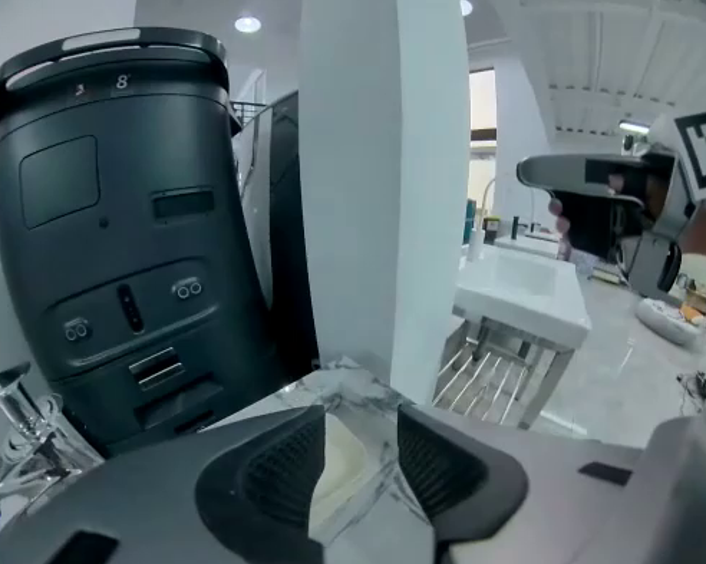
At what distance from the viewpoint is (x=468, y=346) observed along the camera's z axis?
3.280ft

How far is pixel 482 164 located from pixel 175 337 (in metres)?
5.966

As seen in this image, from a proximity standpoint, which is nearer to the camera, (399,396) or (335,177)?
(399,396)

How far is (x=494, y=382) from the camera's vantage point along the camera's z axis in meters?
0.823

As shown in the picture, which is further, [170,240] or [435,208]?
[170,240]

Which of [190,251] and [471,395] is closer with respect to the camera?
[190,251]

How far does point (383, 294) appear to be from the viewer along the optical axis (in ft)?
0.974

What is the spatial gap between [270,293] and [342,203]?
0.590 meters

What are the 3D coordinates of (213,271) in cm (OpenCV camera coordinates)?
(-28.9, -2.4, 40.7)

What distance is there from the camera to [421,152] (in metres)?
0.241

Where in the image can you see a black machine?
(129, 214)

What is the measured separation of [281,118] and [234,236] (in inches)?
16.59

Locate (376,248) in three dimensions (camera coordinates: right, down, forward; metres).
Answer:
(0.031, -0.044, 0.286)

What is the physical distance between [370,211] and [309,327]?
50.2 cm

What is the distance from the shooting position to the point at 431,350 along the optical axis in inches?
16.31

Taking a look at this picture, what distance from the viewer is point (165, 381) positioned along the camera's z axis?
345 mm

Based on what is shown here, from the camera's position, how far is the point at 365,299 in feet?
1.087

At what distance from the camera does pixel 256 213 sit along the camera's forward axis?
750 millimetres
